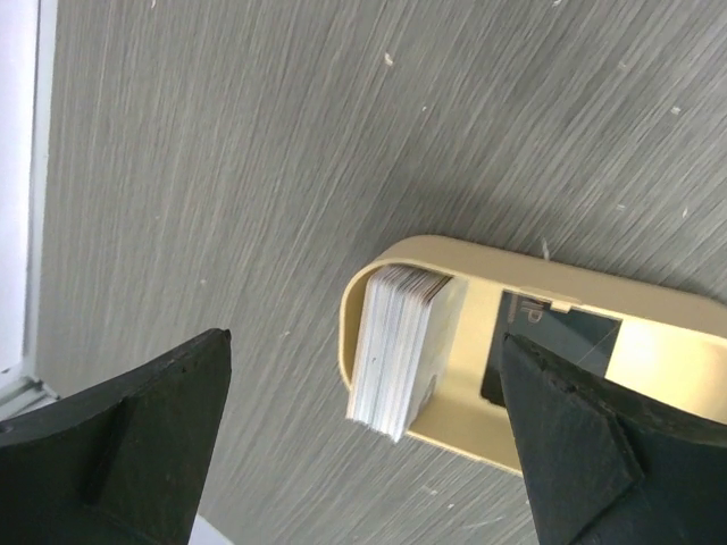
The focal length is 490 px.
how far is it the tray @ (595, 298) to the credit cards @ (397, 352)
approx. 87 mm
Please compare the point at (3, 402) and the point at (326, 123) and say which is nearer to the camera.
the point at (326, 123)
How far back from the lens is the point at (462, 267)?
approx. 214 mm
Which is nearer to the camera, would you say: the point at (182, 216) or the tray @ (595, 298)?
the tray @ (595, 298)
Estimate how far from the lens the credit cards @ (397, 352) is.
approx. 222 mm
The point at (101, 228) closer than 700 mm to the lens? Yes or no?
yes
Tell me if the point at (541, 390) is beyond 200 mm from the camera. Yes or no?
no
